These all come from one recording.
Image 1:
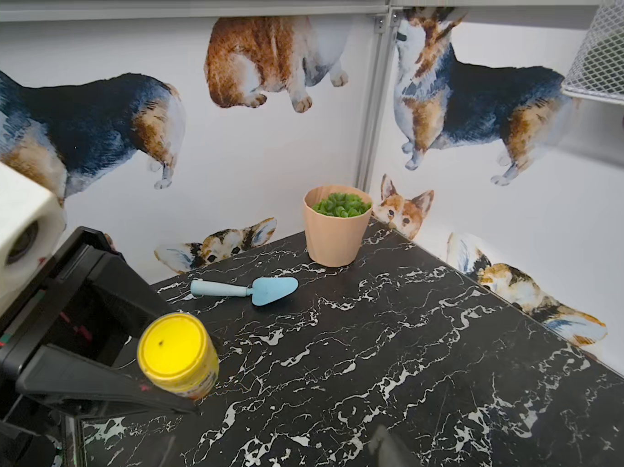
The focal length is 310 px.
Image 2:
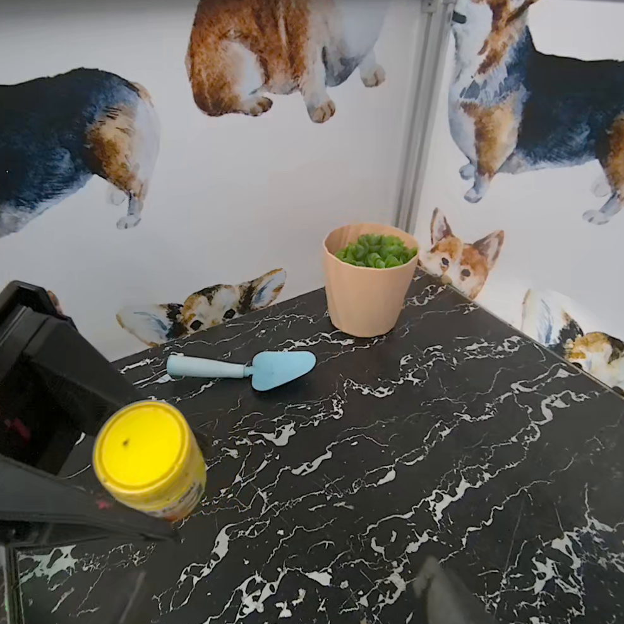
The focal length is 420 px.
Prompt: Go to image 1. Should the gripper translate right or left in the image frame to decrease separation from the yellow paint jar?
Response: Left

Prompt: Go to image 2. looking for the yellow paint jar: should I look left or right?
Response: Left

